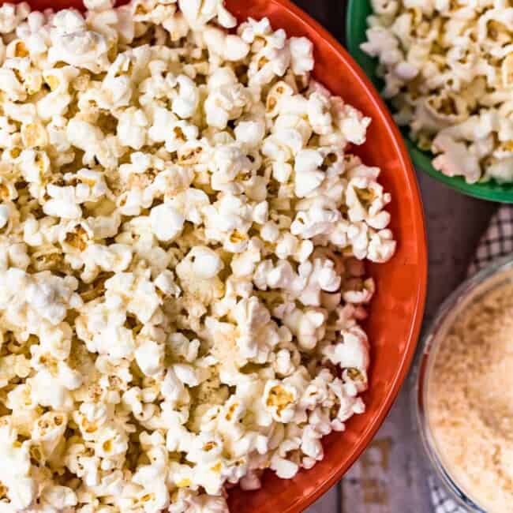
From the lens, the popcorn located at (166, 222) is about 664mm away.
The camera sees the surface at (234, 327) at a depth of 677mm.
The range from the camera to the surface at (443, 209) is 858mm.
The surface at (462, 79) and the popcorn located at (166, 222) are 191mm apart.
